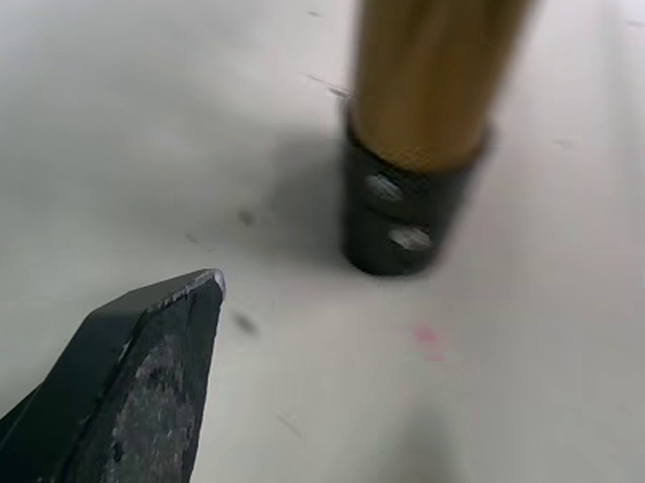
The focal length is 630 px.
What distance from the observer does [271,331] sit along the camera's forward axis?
139mm

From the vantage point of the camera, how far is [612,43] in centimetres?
23.2

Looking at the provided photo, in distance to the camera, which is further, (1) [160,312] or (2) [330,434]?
(2) [330,434]

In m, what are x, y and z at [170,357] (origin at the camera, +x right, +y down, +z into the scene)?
(-0.019, 0.014, 0.080)

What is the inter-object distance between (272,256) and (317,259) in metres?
0.011

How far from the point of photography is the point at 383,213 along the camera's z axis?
0.134m

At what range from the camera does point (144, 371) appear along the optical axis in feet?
0.237

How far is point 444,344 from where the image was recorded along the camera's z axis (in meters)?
0.141

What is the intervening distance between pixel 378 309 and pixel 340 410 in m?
0.026

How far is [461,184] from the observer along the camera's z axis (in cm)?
13.0

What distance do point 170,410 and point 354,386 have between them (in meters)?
0.061

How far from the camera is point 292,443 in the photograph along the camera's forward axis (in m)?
0.124

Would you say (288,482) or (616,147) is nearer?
(288,482)

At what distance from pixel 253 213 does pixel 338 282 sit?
0.095ft

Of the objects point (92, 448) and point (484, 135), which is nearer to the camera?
point (92, 448)

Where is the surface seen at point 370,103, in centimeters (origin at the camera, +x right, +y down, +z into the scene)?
(0.9, -2.6, 11.7)

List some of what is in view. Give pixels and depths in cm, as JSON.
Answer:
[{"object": "pump", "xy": [448, 18], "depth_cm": 9.6}]

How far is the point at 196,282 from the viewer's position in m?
0.093
